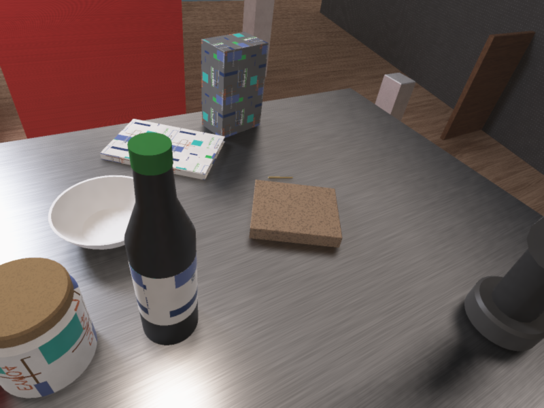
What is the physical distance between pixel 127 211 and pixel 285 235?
0.748 feet

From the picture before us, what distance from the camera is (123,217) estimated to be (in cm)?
51.4

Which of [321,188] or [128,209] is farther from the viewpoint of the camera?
[321,188]

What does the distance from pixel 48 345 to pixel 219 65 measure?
481mm

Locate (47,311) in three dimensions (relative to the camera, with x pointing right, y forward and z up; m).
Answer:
(-0.178, 0.292, -0.086)

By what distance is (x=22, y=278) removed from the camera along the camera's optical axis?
31.2 cm

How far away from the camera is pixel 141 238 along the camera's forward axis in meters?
0.292

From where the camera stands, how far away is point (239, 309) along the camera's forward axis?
0.431m

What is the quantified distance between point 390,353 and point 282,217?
0.729ft

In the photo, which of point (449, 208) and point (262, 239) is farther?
point (449, 208)

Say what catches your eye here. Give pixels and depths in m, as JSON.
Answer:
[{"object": "book", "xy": [185, 147], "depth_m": 0.645}, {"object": "bottle", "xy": [160, 244], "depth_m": 0.294}, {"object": "box", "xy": [232, 82], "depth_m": 0.642}, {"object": "bowl", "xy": [94, 212], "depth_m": 0.513}]

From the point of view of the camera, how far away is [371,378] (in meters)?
0.388

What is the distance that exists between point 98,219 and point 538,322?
1.852 ft

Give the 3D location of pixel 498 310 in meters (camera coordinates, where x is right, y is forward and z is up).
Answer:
(0.265, 0.430, -0.124)

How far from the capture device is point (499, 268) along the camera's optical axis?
53.1cm

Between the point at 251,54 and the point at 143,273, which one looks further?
the point at 251,54

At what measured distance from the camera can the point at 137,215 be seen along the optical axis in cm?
28.8

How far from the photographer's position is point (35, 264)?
32.3 centimetres
